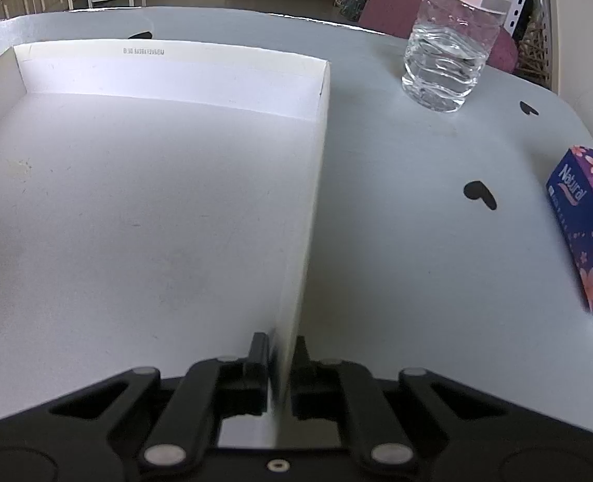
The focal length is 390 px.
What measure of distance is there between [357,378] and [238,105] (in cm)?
22.4

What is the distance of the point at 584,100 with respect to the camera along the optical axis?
1.205 ft

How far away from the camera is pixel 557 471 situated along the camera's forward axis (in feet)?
0.143

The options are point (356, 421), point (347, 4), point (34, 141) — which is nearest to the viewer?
point (356, 421)

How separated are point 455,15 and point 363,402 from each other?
0.275 meters

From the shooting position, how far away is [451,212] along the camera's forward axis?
0.762 ft

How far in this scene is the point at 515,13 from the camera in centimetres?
51.6

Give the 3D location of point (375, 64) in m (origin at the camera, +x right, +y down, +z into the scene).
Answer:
(0.076, -0.167, 0.336)

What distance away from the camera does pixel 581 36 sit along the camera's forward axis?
359mm

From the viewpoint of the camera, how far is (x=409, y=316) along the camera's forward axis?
7.28 inches

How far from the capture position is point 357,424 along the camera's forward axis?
2.52 inches

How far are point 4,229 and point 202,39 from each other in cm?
25.3

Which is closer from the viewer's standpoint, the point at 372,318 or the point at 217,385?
the point at 217,385

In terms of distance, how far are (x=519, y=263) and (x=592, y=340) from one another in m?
0.073

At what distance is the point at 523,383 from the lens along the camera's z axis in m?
0.168

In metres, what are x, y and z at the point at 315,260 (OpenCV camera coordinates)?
(0.010, 0.010, 0.198)

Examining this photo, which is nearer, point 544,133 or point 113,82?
point 113,82
